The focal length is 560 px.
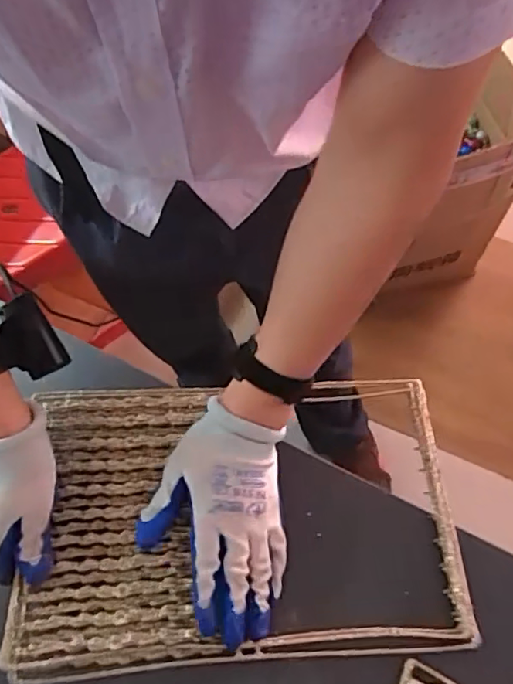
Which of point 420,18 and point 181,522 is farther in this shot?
point 181,522

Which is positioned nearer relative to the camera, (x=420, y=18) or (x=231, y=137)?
(x=420, y=18)

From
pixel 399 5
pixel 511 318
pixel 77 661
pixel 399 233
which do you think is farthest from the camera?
pixel 511 318

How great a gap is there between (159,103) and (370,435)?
97.6 cm

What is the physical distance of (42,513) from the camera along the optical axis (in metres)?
0.442

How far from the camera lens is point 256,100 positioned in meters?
0.318

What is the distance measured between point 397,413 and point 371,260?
2.668ft

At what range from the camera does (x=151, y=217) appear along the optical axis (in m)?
0.558

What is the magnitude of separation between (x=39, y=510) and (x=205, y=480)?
0.131 meters

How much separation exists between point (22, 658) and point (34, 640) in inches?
0.55

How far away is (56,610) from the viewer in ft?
1.467

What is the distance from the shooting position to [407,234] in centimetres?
33.7

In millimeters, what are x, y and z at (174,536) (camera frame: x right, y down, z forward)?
(-69, 162, 471)

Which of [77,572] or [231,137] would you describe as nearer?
[231,137]

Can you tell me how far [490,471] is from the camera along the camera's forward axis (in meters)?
1.236

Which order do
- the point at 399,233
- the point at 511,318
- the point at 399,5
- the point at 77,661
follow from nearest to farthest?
the point at 399,5, the point at 399,233, the point at 77,661, the point at 511,318

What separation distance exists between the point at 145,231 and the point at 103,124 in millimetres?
229

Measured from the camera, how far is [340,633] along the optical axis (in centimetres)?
46.2

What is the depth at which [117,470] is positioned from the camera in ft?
1.613

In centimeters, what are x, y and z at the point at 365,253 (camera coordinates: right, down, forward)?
(7.0, -5.6, 35.5)

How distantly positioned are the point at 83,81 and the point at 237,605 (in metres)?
0.378

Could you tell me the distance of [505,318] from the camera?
1.326 m

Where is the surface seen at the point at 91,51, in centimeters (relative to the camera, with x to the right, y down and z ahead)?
(-8.2, -14.5, 27.3)
